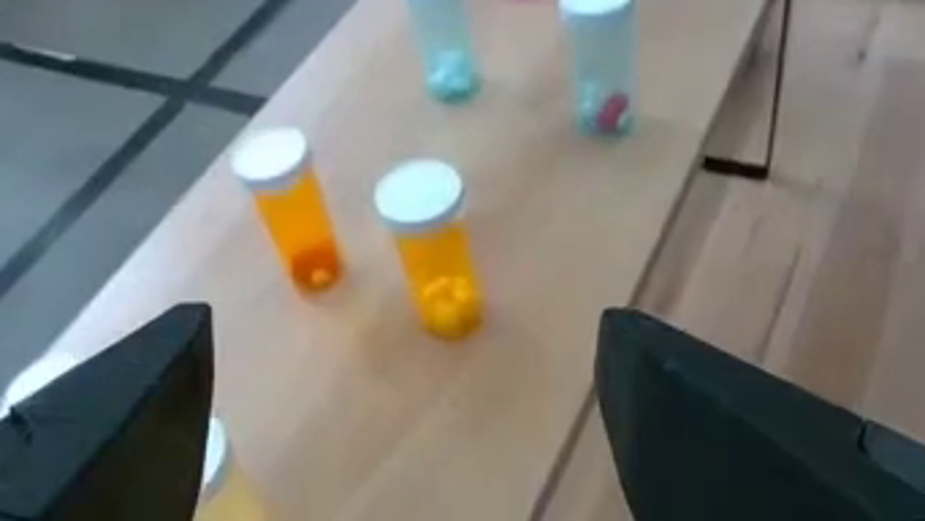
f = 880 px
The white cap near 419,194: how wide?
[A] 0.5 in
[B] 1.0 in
B
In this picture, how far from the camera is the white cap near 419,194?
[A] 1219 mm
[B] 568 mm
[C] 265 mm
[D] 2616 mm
C
